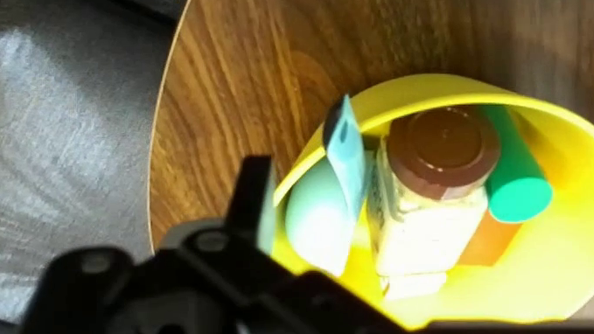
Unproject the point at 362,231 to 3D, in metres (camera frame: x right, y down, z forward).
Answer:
(0.037, 0.035, 0.358)

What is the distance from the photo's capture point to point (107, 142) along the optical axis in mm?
1070

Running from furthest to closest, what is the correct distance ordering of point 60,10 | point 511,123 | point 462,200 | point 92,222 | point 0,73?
point 92,222
point 60,10
point 0,73
point 511,123
point 462,200

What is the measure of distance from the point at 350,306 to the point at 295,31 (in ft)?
0.689

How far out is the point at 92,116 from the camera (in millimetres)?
1040

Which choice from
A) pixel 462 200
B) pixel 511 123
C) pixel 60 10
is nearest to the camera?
pixel 462 200

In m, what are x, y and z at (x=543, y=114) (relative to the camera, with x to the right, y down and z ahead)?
(0.107, -0.023, 0.273)

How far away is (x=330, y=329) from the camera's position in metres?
0.088

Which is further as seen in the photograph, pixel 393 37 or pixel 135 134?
pixel 135 134

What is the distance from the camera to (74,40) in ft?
3.394

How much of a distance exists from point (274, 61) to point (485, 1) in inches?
3.96

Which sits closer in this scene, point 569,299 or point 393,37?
point 393,37

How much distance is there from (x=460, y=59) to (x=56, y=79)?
0.847 meters

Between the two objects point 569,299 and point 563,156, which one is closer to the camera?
point 563,156

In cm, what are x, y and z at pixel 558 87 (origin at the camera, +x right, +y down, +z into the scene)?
(13.3, -4.0, 31.8)

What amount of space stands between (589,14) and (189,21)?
0.607ft

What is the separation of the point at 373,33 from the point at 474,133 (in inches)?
2.74

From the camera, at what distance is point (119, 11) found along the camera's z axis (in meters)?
1.170

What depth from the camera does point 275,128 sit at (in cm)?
32.0

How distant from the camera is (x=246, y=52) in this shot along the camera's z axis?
0.290 meters

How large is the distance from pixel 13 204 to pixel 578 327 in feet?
3.793

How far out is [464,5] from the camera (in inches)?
11.18

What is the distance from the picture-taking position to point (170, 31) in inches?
47.94
